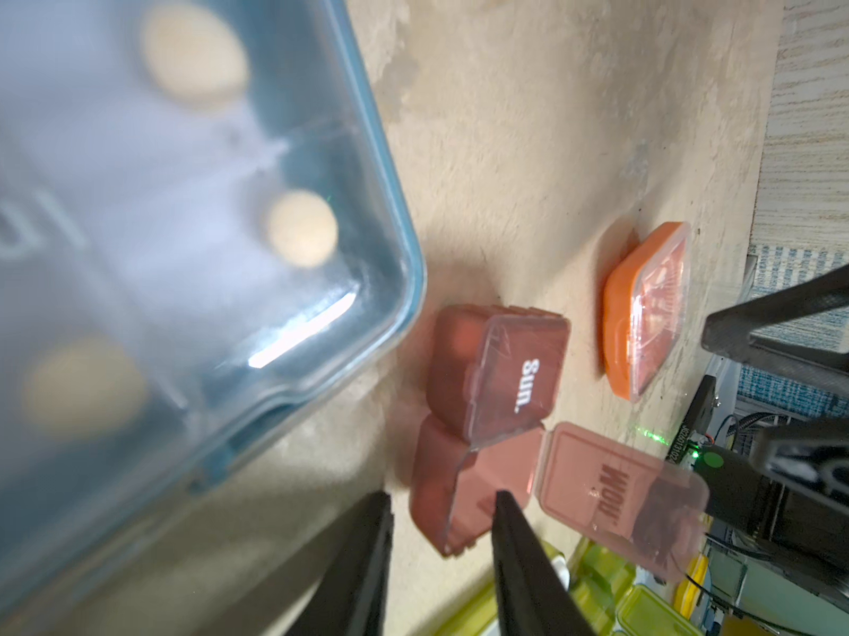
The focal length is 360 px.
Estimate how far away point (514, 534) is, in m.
0.08
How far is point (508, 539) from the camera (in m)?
0.08
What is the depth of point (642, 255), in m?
0.16
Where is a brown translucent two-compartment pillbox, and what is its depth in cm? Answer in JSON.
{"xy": [499, 363], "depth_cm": 8.5}
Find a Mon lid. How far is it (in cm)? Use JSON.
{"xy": [614, 485], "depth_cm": 10.0}
